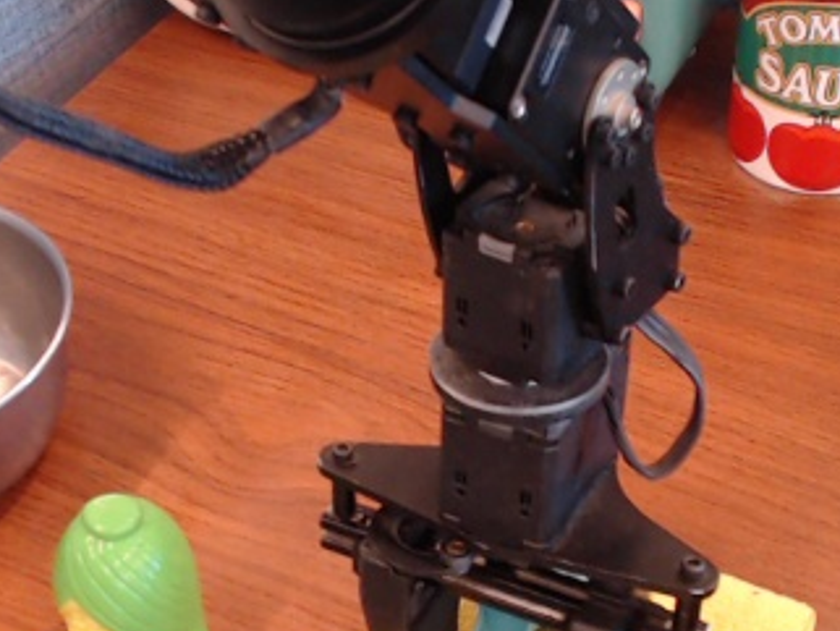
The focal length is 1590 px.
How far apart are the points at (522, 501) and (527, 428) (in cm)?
2.6
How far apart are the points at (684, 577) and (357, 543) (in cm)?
8.6
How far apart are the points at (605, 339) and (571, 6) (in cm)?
8.1
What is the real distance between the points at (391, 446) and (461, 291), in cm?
7.2
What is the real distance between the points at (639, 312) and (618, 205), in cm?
3.7
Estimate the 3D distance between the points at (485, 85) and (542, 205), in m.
0.06
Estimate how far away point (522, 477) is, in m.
0.35
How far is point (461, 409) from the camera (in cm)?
33.7
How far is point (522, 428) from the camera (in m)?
0.33
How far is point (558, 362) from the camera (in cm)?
33.0
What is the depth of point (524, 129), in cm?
27.4
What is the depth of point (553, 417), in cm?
33.4
